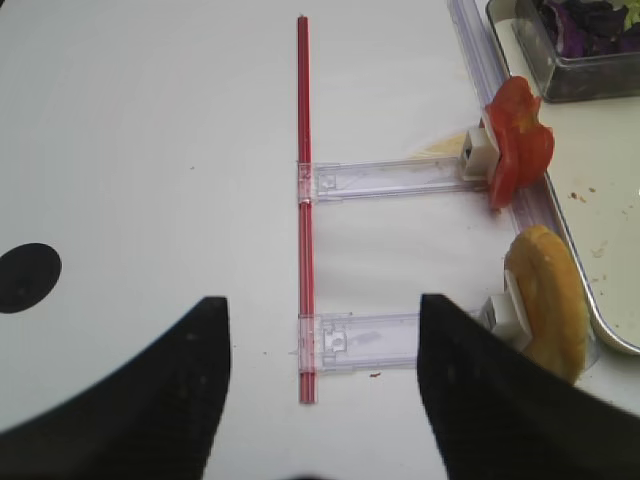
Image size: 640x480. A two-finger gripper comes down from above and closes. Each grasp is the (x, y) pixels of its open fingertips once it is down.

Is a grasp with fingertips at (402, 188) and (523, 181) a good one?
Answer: No

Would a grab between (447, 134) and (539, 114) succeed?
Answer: Yes

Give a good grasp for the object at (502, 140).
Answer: [[440, 149], [561, 149]]

